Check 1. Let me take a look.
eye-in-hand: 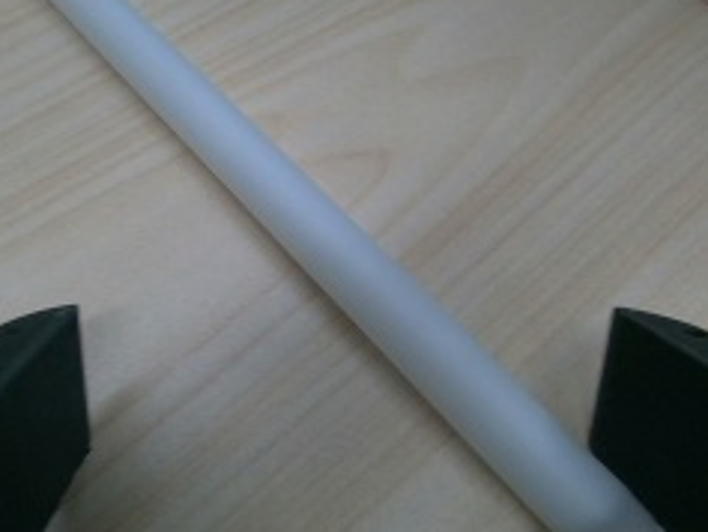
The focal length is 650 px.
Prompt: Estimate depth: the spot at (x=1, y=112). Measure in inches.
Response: 5.1 inches

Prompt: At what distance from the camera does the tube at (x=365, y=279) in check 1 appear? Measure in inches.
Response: 4.4 inches

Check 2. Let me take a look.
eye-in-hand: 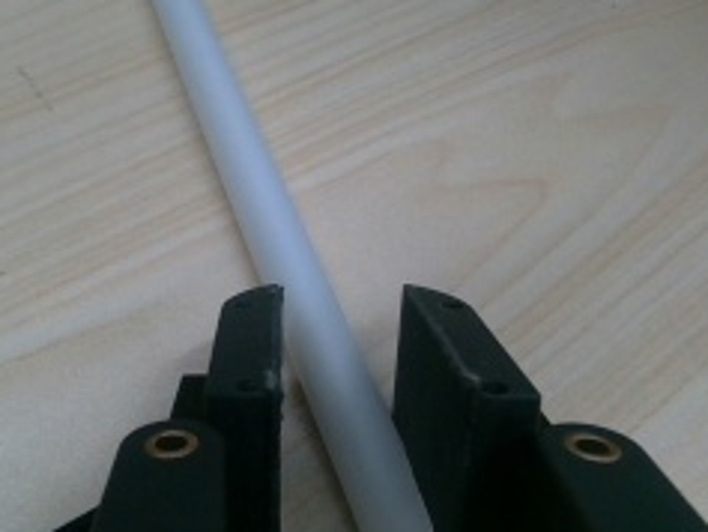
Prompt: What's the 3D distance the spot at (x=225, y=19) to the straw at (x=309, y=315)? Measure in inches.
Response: 4.1 inches

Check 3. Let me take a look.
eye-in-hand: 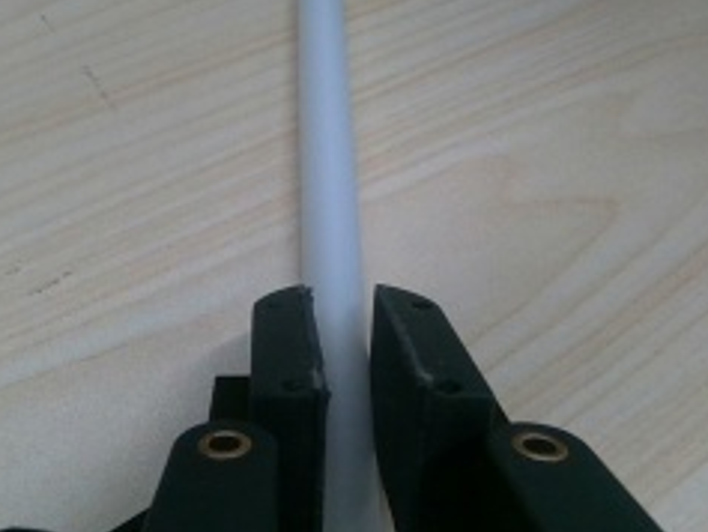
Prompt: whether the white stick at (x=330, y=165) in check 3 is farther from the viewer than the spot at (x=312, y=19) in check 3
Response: no

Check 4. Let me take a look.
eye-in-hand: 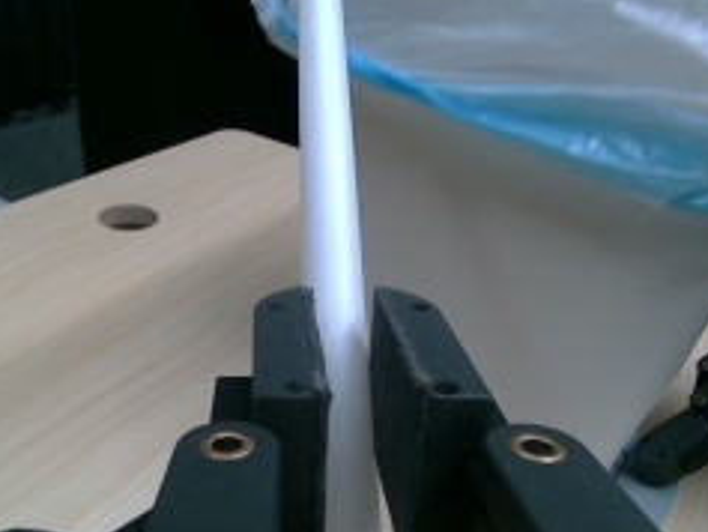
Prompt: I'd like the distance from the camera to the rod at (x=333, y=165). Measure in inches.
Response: 5.1 inches

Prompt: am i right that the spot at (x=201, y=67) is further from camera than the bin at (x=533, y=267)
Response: yes

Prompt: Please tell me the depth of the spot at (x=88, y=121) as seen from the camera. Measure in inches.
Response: 60.7 inches

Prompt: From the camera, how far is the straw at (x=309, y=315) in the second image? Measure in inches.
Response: 3.9 inches

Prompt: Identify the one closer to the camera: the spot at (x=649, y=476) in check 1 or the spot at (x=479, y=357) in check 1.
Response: the spot at (x=649, y=476) in check 1

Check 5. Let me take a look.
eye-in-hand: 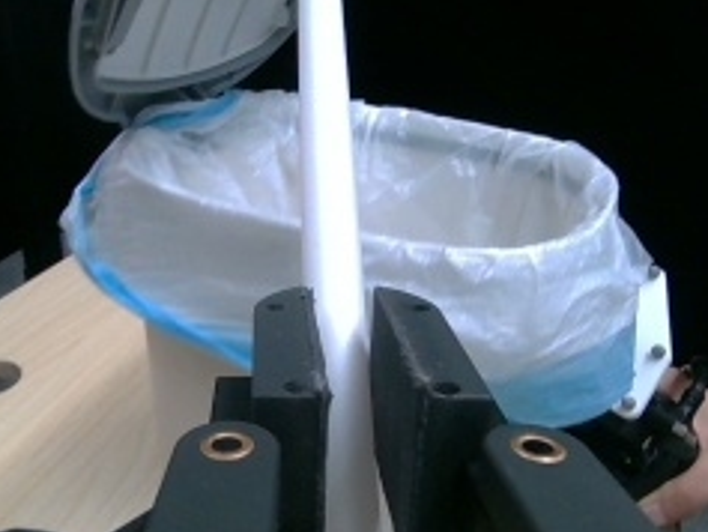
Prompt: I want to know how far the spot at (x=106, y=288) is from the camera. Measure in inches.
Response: 10.0 inches

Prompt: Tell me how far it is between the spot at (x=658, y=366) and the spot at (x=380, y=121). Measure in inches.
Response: 7.7 inches

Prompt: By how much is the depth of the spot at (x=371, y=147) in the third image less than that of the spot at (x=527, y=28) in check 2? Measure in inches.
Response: 1.1 inches

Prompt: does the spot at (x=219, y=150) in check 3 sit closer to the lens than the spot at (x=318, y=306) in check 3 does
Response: no

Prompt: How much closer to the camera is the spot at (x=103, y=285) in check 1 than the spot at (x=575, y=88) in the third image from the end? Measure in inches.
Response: 2.1 inches

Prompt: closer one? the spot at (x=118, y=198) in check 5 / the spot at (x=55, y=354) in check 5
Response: the spot at (x=118, y=198) in check 5

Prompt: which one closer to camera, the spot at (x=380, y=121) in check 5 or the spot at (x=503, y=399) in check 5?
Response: the spot at (x=503, y=399) in check 5

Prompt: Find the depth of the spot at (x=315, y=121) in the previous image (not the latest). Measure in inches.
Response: 5.6 inches

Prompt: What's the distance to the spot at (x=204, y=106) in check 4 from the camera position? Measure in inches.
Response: 58.6 inches

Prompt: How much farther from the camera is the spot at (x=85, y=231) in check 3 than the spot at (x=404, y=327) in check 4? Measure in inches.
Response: 1.5 inches

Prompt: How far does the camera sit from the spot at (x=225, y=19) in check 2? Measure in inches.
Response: 6.7 inches

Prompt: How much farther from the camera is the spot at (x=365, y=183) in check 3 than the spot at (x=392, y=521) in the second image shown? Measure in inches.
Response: 2.2 inches

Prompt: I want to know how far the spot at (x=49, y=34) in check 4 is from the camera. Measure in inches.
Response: 92.1 inches

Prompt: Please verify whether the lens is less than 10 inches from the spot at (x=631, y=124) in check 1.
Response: yes

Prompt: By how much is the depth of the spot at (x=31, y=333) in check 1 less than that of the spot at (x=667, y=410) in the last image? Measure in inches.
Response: 10.5 inches

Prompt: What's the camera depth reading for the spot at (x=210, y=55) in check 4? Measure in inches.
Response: 56.2 inches

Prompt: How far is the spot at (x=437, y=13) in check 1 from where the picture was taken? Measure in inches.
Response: 6.1 inches

